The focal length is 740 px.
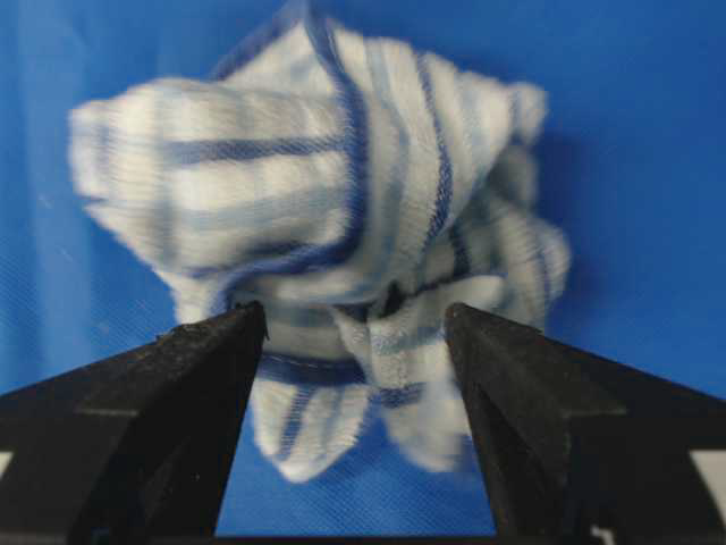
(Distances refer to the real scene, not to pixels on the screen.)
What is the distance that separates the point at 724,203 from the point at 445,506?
126mm

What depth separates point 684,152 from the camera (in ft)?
0.752

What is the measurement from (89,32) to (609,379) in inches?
8.45

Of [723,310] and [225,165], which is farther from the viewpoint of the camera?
[723,310]

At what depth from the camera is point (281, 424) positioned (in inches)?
7.90

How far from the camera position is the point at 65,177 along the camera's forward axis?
0.241 metres

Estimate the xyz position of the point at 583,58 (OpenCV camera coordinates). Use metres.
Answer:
(0.071, -0.072, 0.234)

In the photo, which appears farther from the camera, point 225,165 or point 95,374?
point 225,165

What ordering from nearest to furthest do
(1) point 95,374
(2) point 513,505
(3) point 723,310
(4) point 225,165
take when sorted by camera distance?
1. (1) point 95,374
2. (2) point 513,505
3. (4) point 225,165
4. (3) point 723,310

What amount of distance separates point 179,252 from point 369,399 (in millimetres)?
78

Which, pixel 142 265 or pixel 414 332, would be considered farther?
pixel 142 265

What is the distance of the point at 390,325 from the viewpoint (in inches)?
7.28

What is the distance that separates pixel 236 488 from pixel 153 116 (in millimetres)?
123

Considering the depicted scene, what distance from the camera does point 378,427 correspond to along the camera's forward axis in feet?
0.738

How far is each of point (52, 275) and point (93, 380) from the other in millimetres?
156

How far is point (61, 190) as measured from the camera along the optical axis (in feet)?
0.787

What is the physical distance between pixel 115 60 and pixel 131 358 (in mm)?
169

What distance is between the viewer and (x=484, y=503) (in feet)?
0.722

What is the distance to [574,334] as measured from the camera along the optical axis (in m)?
0.225

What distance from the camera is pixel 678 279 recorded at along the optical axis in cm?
22.6

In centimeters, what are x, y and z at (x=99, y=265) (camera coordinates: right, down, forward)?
(-8.3, -0.6, 23.6)

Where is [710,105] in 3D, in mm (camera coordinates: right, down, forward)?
(110, -56, 230)

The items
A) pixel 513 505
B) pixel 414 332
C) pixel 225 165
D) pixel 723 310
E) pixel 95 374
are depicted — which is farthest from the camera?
pixel 723 310
